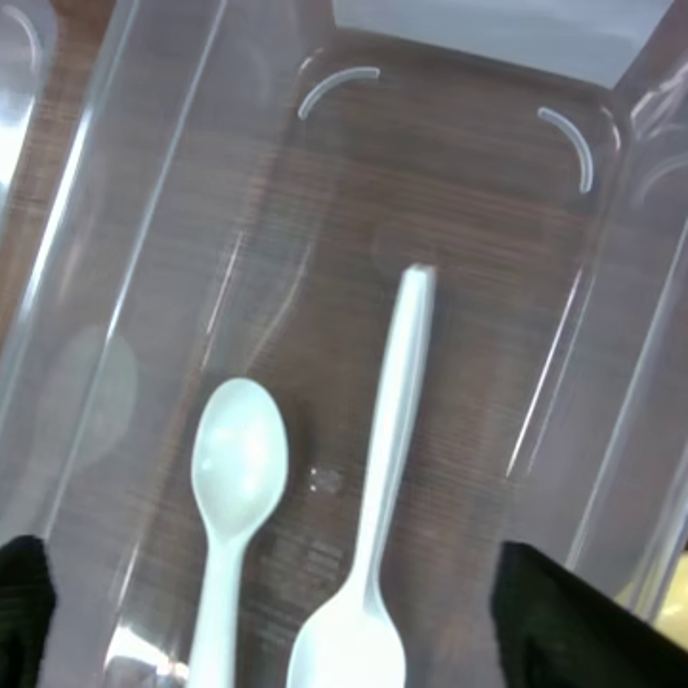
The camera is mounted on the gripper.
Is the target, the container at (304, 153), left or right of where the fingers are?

right

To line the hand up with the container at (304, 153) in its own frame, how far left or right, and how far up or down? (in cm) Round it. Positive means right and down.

[1, -4]

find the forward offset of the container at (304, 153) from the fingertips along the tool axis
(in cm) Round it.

16

